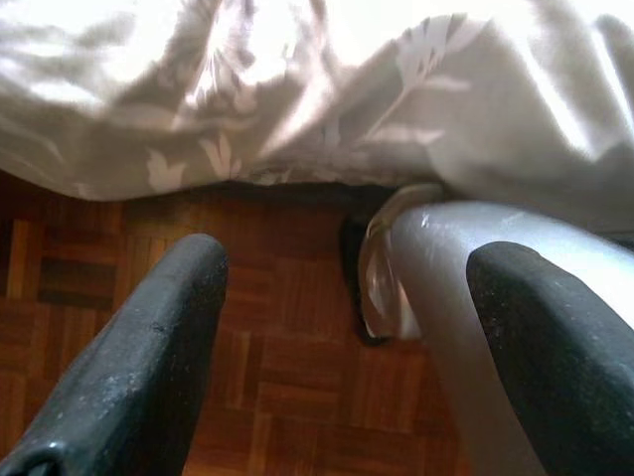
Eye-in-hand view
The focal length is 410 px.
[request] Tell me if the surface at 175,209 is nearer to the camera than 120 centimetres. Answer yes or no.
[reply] Yes.
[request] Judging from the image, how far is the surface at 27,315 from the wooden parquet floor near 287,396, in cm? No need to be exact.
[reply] 46 centimetres.
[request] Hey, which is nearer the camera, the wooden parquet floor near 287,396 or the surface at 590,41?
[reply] The surface at 590,41.
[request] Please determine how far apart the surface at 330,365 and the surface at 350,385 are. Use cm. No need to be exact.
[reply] 5 centimetres.
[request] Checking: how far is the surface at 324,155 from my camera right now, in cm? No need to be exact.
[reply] 24 centimetres.
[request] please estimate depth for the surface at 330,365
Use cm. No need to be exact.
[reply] 67 centimetres.
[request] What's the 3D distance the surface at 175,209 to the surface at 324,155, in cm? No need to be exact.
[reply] 48 centimetres.
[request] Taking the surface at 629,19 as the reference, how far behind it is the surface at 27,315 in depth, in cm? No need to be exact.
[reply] 49 centimetres.
